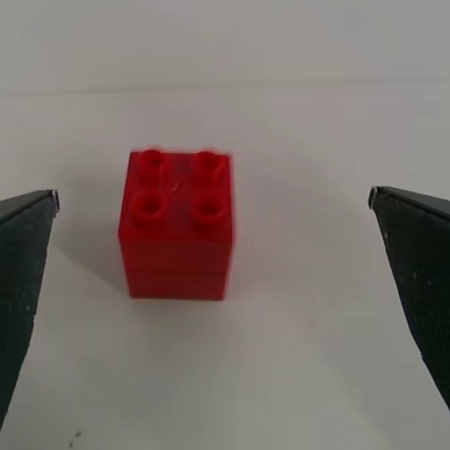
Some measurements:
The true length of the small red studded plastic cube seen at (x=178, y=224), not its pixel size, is 48 millimetres.
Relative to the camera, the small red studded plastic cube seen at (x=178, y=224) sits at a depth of 128 millimetres.
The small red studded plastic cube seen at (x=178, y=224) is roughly 32 millimetres across.
